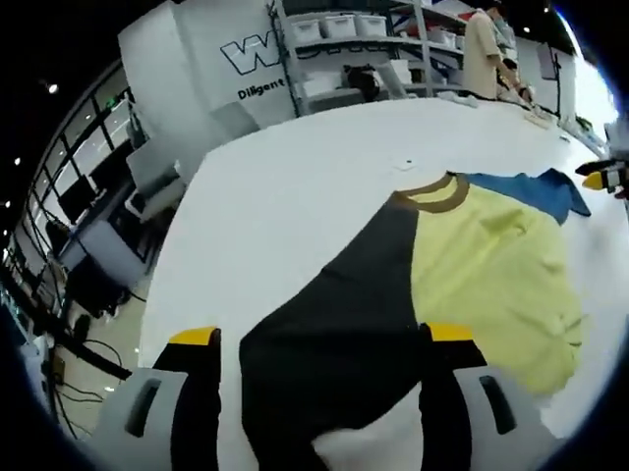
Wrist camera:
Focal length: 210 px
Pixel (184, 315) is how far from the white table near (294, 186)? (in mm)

262 mm

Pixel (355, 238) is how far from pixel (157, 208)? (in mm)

1608 mm

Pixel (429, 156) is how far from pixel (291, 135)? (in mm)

408 mm

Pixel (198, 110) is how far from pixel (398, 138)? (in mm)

2060 mm

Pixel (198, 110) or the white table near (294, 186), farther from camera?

pixel (198, 110)

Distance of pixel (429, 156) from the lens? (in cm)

34.5 cm

